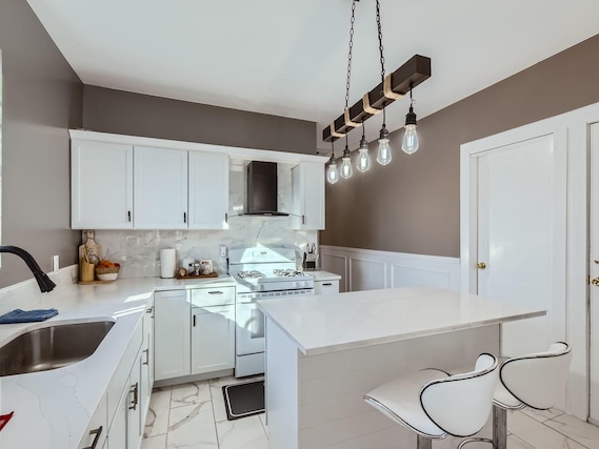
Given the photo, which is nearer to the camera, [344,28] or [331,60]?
[344,28]

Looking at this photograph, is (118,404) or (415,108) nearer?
(118,404)

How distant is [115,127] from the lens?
300 centimetres

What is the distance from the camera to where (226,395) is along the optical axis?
8.31 feet

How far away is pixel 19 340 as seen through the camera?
4.63 feet

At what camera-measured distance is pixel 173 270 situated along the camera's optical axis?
3048 mm

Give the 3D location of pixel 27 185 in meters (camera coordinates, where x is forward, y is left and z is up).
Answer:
(1.88, 1.65, 0.24)

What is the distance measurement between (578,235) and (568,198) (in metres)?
0.28

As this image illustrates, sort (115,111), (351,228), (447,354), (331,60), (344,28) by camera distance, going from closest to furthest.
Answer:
(447,354), (344,28), (331,60), (115,111), (351,228)

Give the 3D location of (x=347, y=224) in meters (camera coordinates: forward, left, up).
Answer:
(5.08, -0.82, 0.00)

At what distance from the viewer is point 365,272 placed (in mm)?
4443

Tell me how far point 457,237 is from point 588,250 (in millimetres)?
1058

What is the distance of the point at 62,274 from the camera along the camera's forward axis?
2420 mm

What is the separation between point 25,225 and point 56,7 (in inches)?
53.9

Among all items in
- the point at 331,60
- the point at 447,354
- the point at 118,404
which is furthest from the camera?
the point at 331,60

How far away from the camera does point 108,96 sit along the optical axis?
299cm

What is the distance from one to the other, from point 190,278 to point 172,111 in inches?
68.5

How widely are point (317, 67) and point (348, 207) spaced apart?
2.80 m

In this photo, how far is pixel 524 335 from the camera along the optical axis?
98.5 inches

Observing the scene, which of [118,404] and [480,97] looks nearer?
[118,404]

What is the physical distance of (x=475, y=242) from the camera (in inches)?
115

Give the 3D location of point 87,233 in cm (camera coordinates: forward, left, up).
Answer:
(286, 197, -9)

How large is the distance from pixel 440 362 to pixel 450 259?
1.69m
